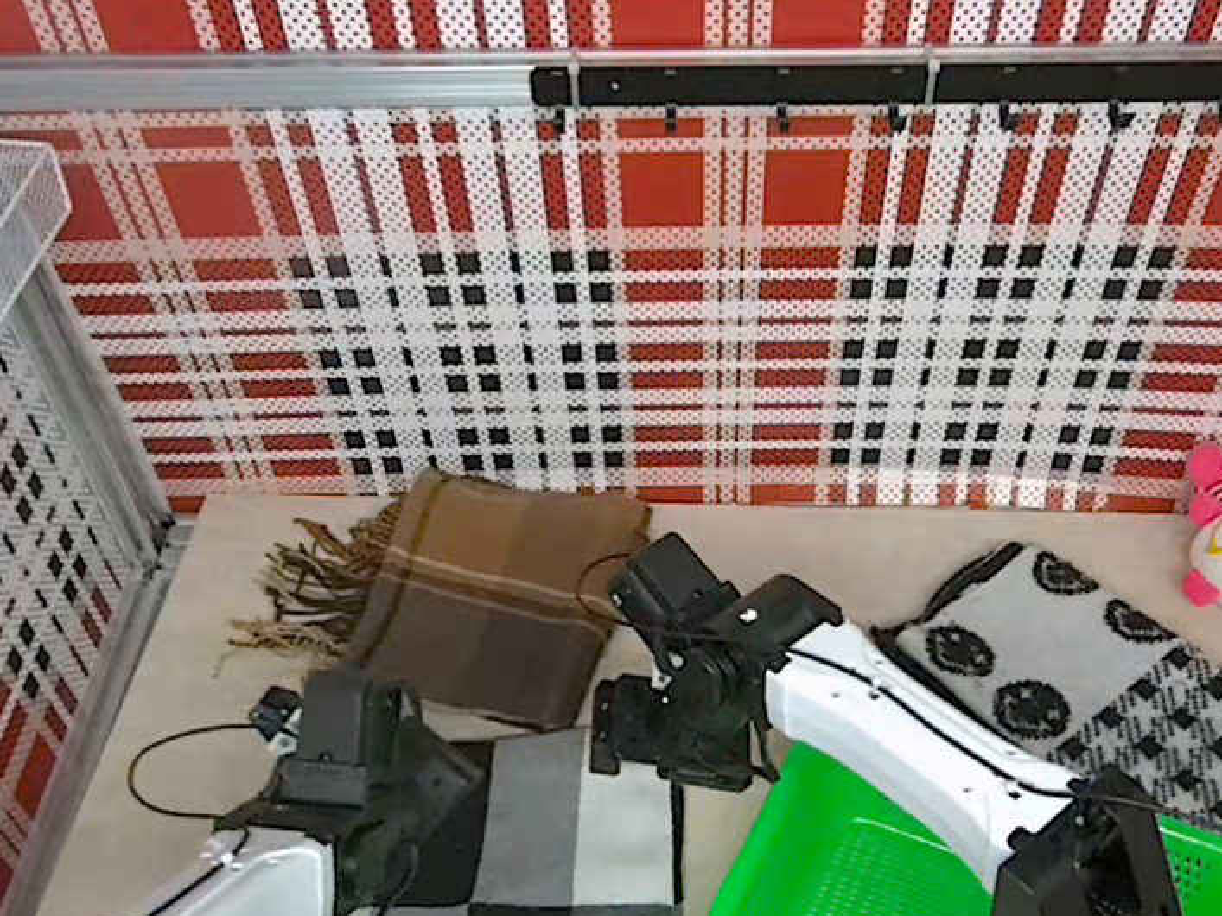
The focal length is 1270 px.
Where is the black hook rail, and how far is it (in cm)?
(783, 90), 89.9 cm
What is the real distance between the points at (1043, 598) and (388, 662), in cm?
57.4
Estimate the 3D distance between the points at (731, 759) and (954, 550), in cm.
43.0
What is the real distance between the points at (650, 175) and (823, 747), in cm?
53.1
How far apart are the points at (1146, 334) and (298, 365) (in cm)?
76.7
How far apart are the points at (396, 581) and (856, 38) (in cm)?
59.2
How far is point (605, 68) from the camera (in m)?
0.91
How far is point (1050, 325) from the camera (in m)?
1.13
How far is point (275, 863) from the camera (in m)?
0.63
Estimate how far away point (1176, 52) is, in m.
0.92
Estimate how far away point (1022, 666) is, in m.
1.07
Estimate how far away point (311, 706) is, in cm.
73.5
